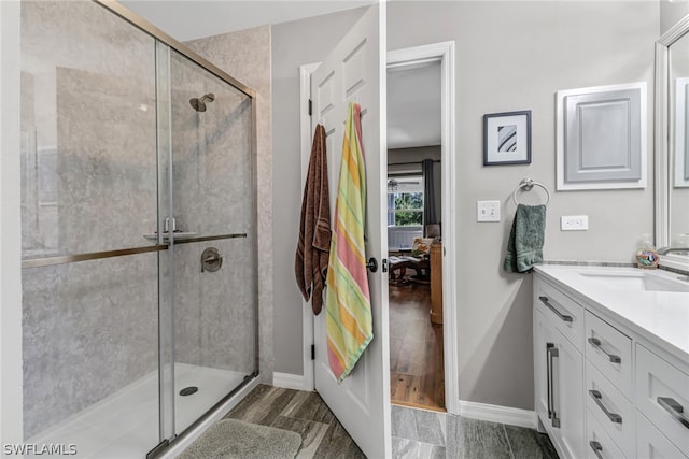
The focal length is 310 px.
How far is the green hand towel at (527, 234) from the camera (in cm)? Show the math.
Endpoints: (527, 204), (521, 273)
Actual size ≈ 36.8 cm
Size in the image = √((527 − 521)² + (273 − 204)²) = 69 px
Depth = focal length × actual size ÷ size in the image = 310 × 36.8 ÷ 69 = 165.3 cm
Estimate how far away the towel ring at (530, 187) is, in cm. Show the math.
Endpoints: (511, 195), (550, 195)
Actual size ≈ 21.4 cm
Size in the image = 550 − 511 = 39 px
Depth = focal length × actual size ÷ size in the image = 310 × 21.4 ÷ 39 = 170.1 cm
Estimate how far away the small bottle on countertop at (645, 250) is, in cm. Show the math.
Endpoints: (645, 235), (645, 268)
Actual size ≈ 16.4 cm
Size in the image = 268 − 235 = 33 px
Depth = focal length × actual size ÷ size in the image = 310 × 16.4 ÷ 33 = 154.1 cm
